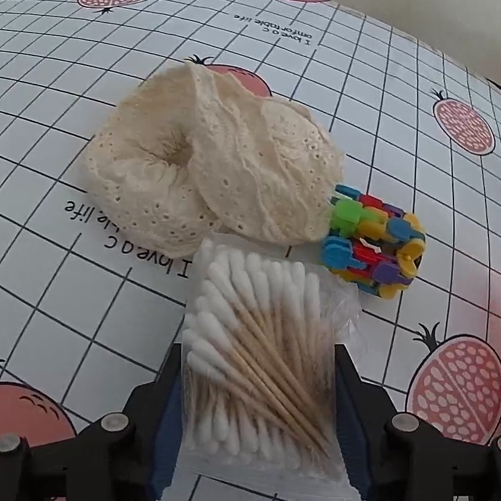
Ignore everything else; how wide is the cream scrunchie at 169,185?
7.4 centimetres.
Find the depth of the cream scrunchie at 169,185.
13.8 centimetres.
